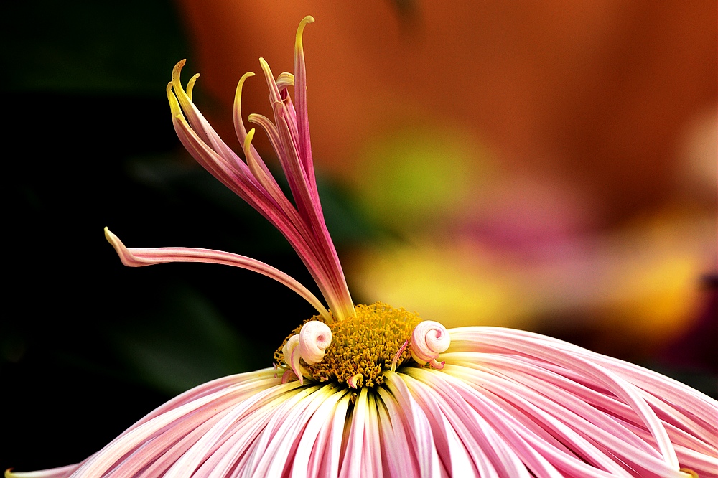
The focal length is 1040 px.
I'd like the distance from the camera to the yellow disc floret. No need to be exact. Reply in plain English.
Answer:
The yellow disc floret appears at a camera distance of 140 millimeters.
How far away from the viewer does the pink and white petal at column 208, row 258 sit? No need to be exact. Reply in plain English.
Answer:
The camera is separated from the pink and white petal at column 208, row 258 by 138 millimeters.
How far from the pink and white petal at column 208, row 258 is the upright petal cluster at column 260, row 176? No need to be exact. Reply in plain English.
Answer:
The straight-line distance between the upright petal cluster at column 260, row 176 and the pink and white petal at column 208, row 258 is 13 millimeters.
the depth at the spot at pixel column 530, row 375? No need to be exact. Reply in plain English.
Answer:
The spot at pixel column 530, row 375 lies at roughly 135 millimeters from the camera.
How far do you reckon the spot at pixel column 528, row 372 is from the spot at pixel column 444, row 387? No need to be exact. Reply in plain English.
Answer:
The distance from the spot at pixel column 528, row 372 to the spot at pixel column 444, row 387 is 12 millimeters.
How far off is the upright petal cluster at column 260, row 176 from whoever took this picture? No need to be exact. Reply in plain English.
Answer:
Measured from the camera, the upright petal cluster at column 260, row 176 is 138 millimeters away.
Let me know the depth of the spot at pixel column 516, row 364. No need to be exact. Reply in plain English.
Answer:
The spot at pixel column 516, row 364 is at a depth of 135 millimeters.
